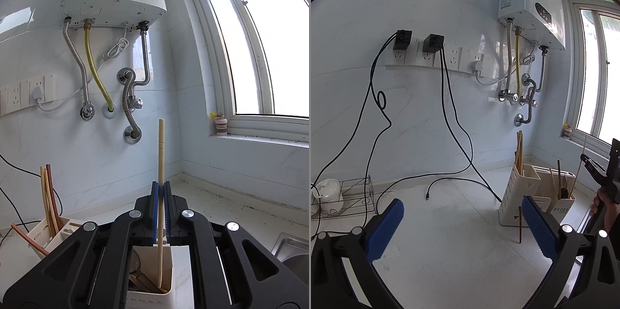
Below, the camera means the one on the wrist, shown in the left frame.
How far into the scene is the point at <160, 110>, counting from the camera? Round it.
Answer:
54 centimeters
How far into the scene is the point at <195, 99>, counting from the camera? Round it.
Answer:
50 centimeters
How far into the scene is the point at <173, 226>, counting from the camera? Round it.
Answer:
7 centimeters
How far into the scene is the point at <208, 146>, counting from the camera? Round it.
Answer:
51 centimeters
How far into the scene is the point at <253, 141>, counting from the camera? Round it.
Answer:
35 centimeters
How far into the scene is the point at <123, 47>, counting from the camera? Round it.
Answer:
38 centimeters
